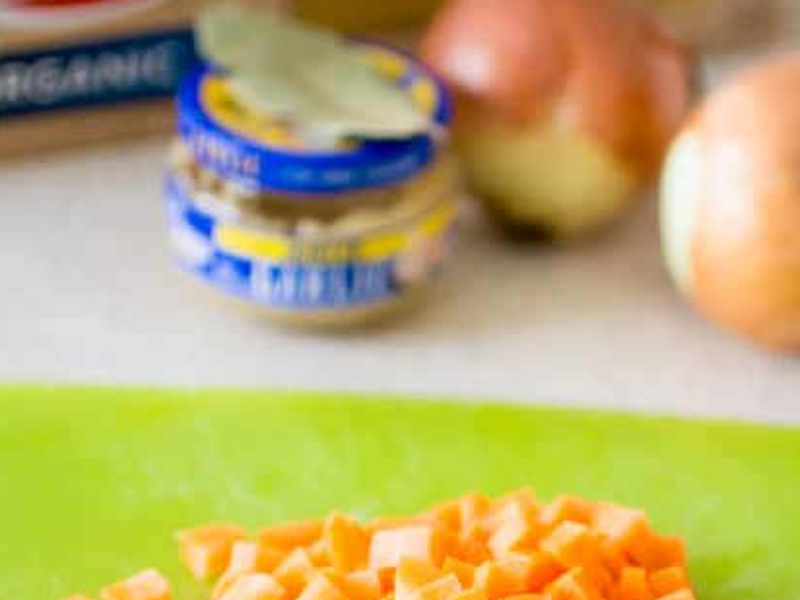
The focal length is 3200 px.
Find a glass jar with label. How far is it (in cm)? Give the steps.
Location: (309, 204)
Edge pixels: (166, 189), (455, 216)
Span in pixels = √((455 - 166)² + (216 - 189)²) = 290 px
True span ≈ 7.2 cm
Distance from the camera = focal length · true span / span in pixels = 3200 · 7.2 / 290 = 79.4 cm
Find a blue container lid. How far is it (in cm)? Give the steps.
Location: (301, 158)
Edge pixels: (179, 134), (441, 136)
Span in pixels = √((441 - 179)² + (136 - 134)²) = 262 px
True span ≈ 6.5 cm
Distance from the camera = focal length · true span / span in pixels = 3200 · 6.5 / 262 = 79.4 cm
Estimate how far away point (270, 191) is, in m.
0.79
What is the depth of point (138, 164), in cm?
88.2
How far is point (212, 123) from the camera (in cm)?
79.0
